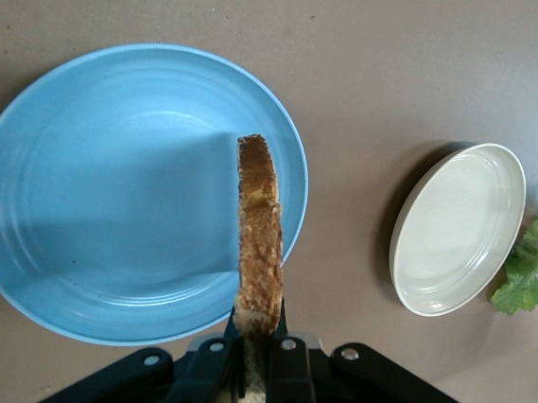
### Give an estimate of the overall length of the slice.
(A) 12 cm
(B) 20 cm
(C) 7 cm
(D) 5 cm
C

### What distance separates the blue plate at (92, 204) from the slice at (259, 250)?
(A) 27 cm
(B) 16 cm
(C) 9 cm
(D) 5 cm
B

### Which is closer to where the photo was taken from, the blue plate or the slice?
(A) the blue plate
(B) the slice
B

